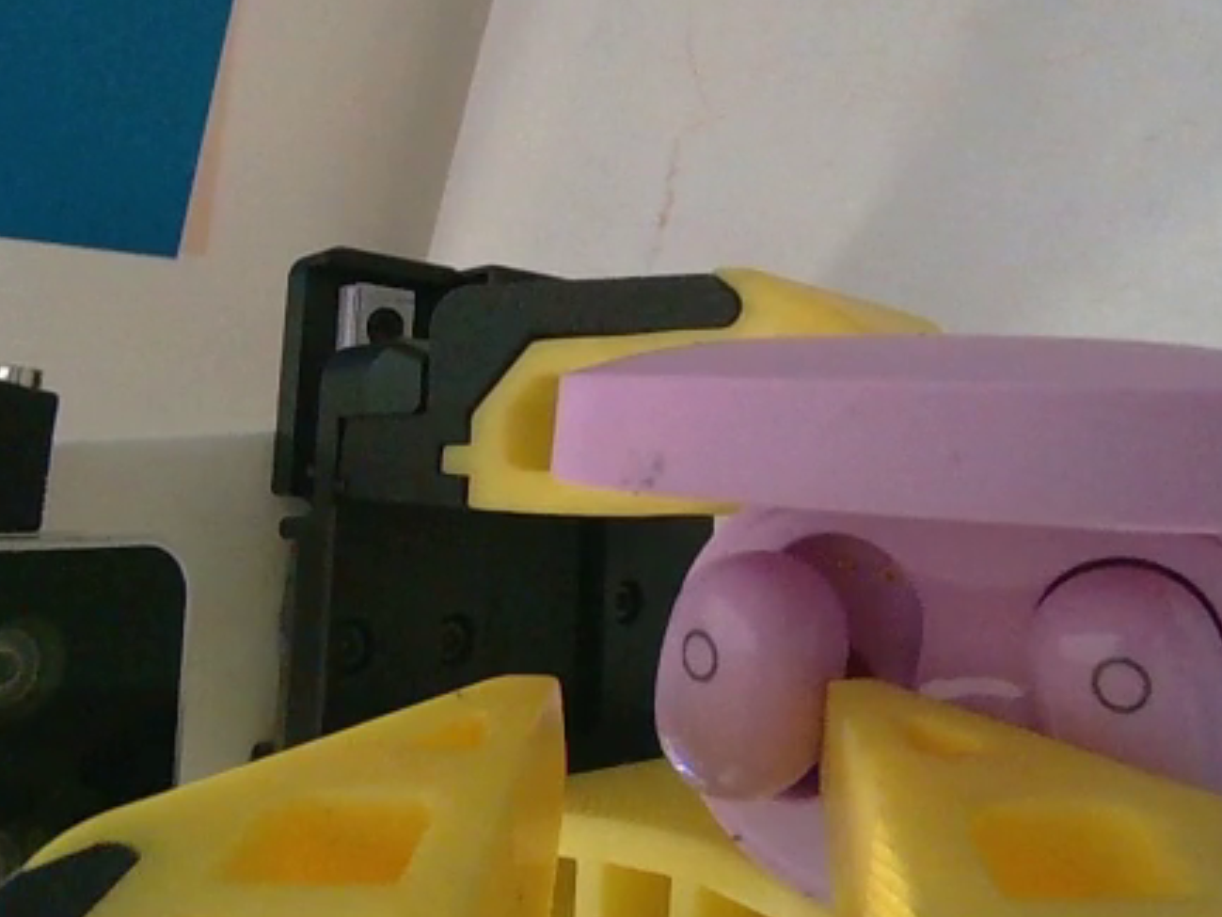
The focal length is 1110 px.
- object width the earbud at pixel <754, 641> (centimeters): 1.5
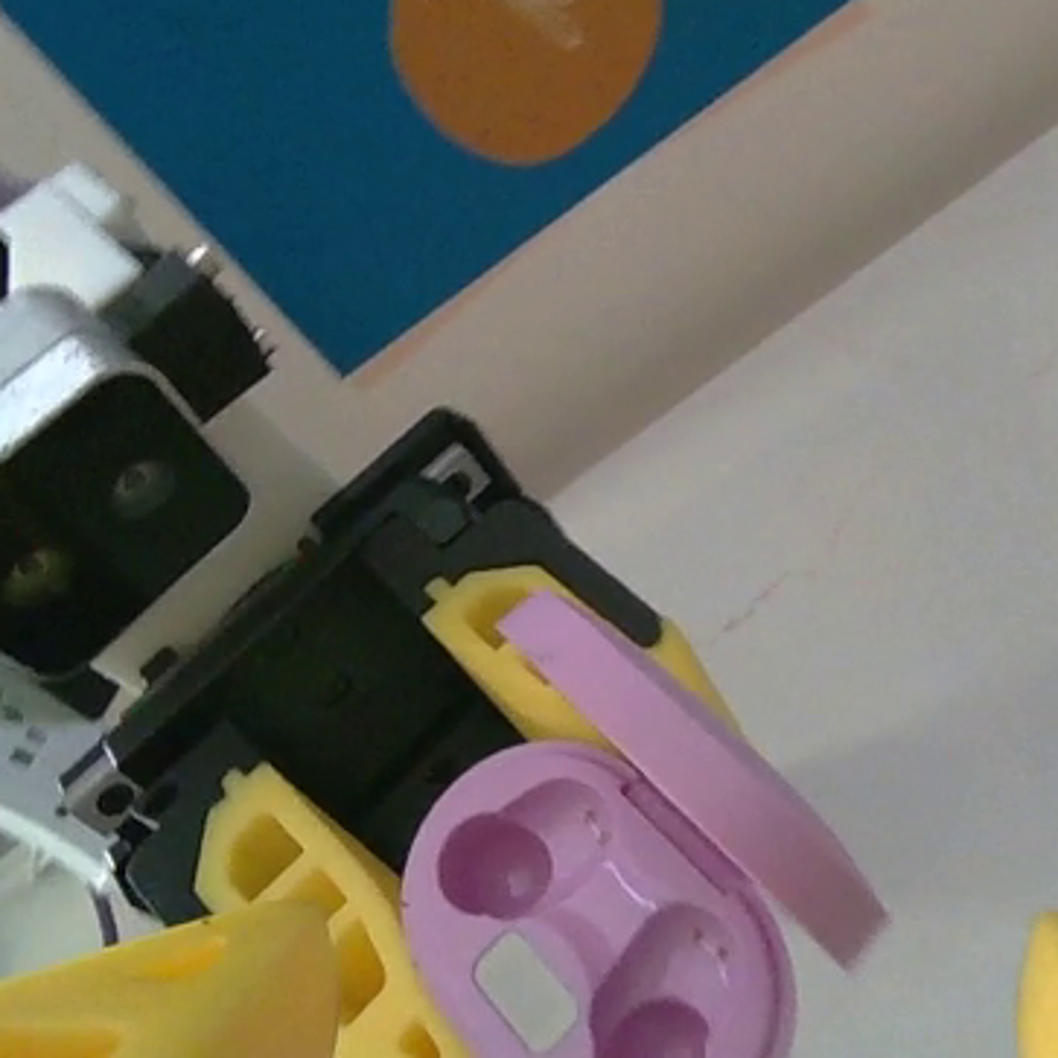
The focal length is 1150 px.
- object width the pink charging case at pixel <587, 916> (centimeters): 5.6
